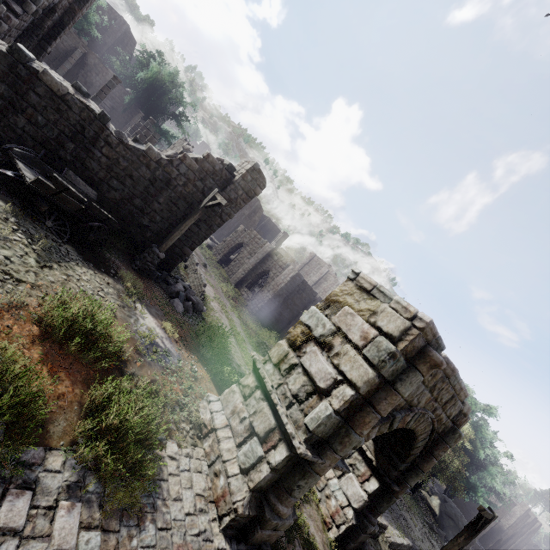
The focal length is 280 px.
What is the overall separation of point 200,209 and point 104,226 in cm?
363

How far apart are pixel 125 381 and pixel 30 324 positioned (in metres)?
2.06

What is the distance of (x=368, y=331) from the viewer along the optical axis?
250 inches

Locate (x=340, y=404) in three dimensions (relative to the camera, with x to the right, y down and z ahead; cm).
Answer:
(139, 274, 582)

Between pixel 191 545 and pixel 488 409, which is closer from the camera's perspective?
pixel 191 545

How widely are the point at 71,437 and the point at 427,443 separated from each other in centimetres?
977

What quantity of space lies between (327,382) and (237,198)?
10.2 metres

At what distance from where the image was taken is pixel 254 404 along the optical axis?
7.08m

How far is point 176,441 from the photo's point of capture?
638 cm

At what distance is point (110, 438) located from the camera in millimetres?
4676

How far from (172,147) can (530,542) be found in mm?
100949

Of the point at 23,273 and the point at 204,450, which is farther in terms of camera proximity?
the point at 204,450

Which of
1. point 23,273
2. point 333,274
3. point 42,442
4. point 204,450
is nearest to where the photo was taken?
point 42,442

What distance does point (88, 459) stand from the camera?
14.7 feet

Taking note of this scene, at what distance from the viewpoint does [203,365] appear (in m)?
9.83

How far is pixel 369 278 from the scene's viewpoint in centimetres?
715

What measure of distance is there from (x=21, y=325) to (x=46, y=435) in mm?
2076

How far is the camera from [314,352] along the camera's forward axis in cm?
683

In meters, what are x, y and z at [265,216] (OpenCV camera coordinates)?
(-2.18, -14.00, 66.38)

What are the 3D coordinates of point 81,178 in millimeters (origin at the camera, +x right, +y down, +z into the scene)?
(-7531, -3757, 10688)

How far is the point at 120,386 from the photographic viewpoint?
578 cm

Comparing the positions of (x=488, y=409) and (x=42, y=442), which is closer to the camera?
(x=42, y=442)

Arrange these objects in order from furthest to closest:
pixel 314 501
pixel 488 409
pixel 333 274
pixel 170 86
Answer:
1. pixel 333 274
2. pixel 170 86
3. pixel 488 409
4. pixel 314 501
